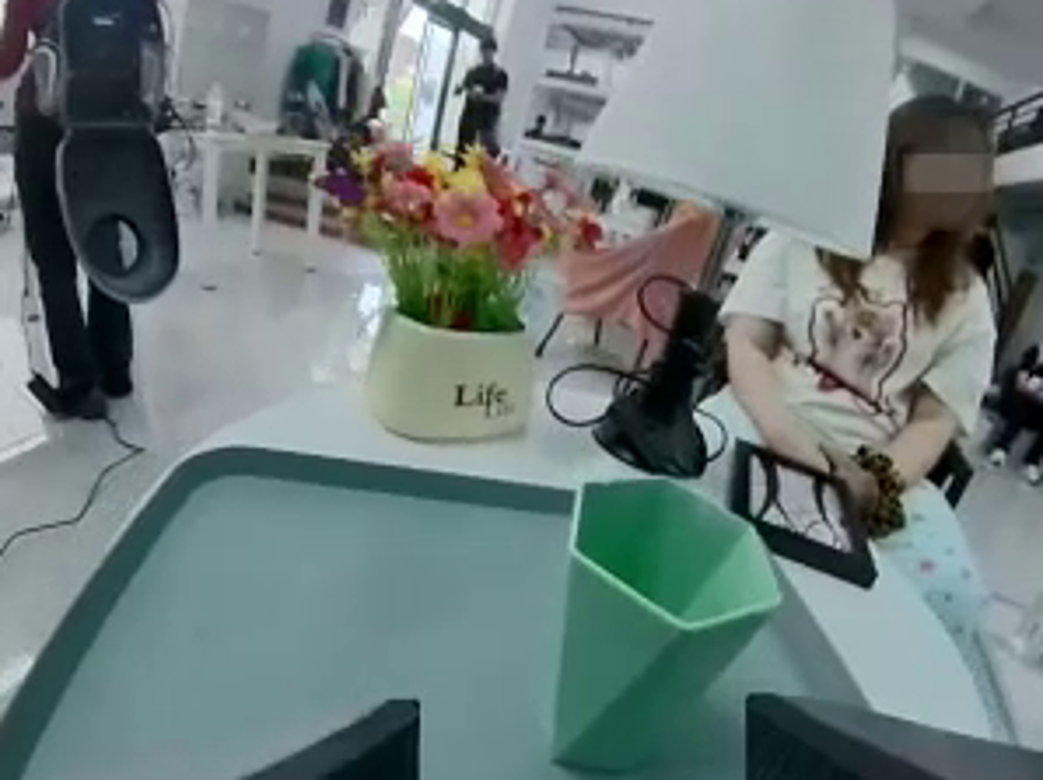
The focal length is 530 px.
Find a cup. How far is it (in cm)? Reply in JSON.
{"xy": [652, 620], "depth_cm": 12.7}
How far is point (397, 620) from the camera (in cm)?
21.4
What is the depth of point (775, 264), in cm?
87.4
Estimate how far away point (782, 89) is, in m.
0.251
